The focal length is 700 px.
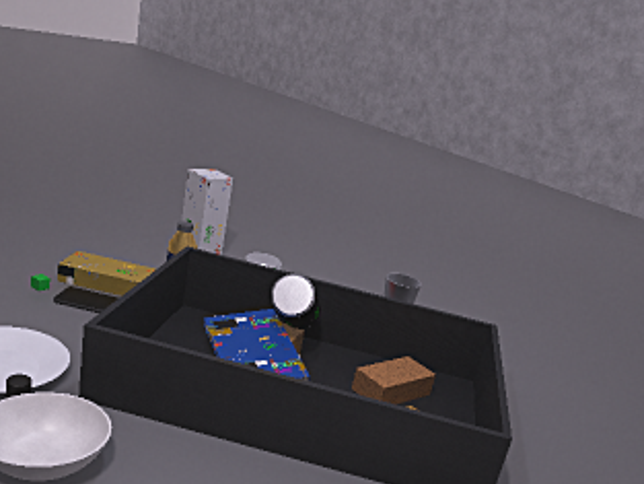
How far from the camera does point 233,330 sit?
118.6 centimetres

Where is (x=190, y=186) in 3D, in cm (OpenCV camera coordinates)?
(-29.0, -11.8, 157.6)

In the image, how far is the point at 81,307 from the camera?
1272 mm

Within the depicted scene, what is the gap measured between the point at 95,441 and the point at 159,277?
371mm

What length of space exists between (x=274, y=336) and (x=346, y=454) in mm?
294

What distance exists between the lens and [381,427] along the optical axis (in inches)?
36.51

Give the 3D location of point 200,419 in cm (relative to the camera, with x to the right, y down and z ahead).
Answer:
(-17.2, 25.1, 97.5)

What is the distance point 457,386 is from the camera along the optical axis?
1.271 meters

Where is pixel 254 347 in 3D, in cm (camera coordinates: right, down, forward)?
(-11.3, 17.6, 115.5)

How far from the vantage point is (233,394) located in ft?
3.132

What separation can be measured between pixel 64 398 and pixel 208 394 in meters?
0.188

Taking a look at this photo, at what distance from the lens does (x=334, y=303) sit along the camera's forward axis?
4.303 ft

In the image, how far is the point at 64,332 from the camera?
1.182 m

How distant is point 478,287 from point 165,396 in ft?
3.531

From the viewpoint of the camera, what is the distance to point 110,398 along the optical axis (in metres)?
0.993

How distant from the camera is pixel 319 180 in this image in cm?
264.4
